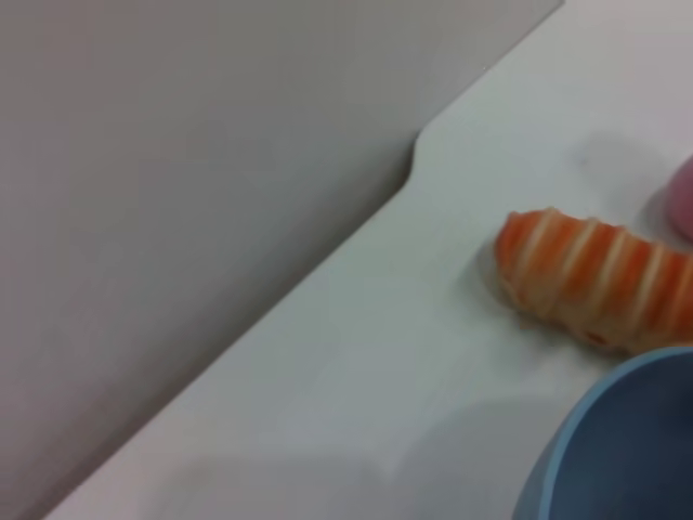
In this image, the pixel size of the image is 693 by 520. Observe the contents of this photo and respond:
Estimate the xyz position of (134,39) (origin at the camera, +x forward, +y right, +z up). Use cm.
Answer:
(24.0, -7.4, 8.1)

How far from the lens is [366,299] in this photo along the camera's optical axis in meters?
0.365

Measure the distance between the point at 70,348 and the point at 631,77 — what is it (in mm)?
407

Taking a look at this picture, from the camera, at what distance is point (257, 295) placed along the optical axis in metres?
0.393

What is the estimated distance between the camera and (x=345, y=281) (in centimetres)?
37.4

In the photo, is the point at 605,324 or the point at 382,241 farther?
the point at 382,241

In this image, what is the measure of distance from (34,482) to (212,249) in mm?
141

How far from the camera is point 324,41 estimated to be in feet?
1.063

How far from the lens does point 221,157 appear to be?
308 millimetres

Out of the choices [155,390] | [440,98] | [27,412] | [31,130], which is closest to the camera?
[31,130]

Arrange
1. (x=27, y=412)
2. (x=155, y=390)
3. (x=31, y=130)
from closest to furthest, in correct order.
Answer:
(x=31, y=130) < (x=27, y=412) < (x=155, y=390)

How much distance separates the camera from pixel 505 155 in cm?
42.9

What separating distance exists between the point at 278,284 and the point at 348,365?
87 mm

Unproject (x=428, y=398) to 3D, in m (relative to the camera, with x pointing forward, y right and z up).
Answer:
(0.326, 0.044, -0.067)

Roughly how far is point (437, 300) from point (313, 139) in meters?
0.111

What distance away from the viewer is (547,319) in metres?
0.341

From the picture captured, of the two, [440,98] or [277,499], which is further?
[440,98]

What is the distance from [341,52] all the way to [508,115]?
162 mm

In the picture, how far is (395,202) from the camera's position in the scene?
1.343 ft

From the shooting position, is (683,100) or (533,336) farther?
(683,100)

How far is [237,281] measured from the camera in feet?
1.213

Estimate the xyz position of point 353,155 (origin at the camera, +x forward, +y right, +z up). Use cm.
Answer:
(39.8, 0.9, 6.5)

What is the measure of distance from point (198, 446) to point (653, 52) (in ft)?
1.374
